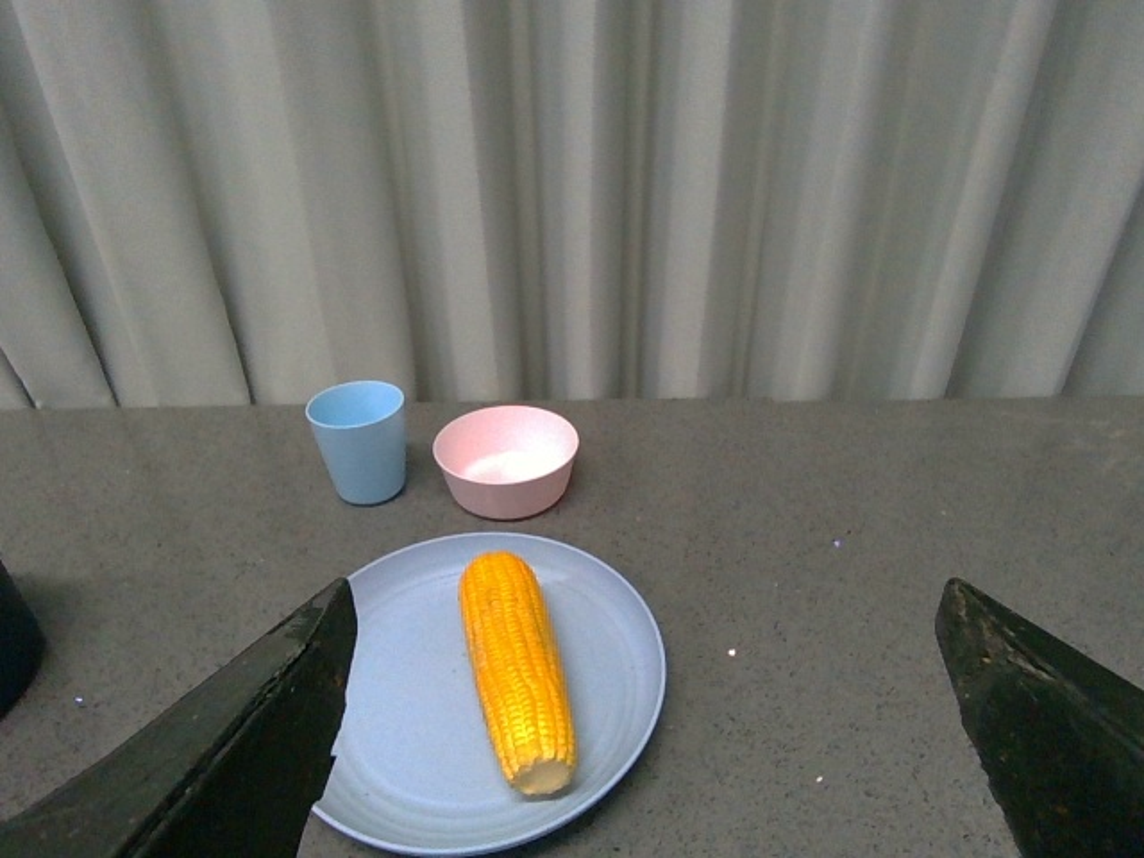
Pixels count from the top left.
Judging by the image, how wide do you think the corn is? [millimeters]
Approx. 47 mm.
